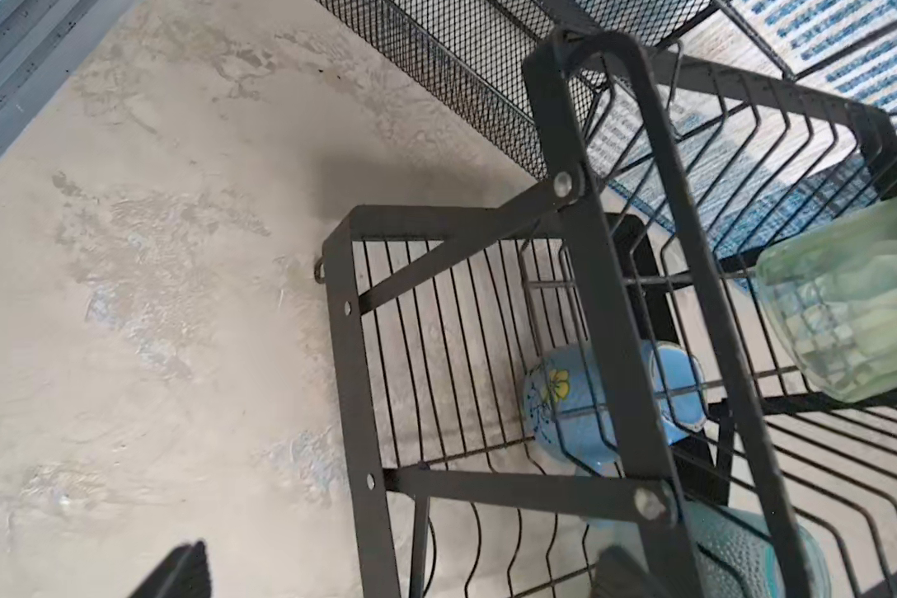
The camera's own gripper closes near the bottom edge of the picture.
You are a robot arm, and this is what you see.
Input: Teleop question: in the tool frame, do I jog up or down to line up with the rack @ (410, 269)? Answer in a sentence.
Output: Move down.
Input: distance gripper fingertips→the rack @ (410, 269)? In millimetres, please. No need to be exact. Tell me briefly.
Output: About 193 mm straight-line.
